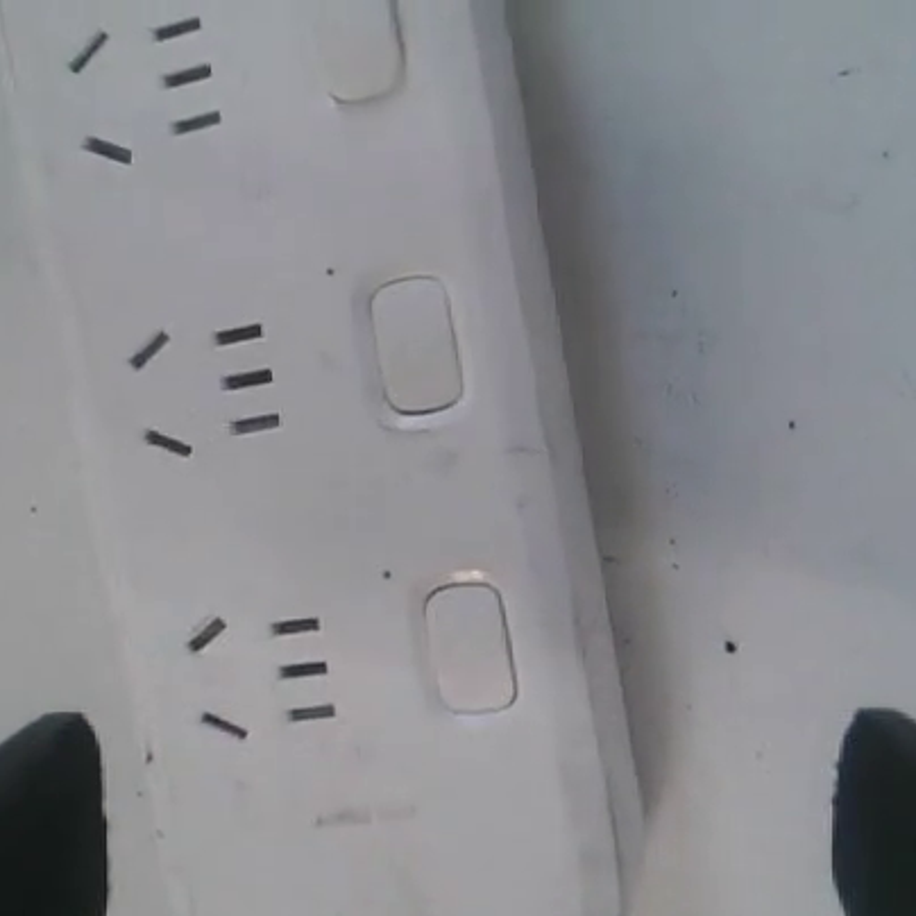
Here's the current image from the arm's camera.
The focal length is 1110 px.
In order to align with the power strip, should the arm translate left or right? left
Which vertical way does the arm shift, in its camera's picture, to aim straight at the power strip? up
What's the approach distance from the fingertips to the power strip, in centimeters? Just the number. 5.6
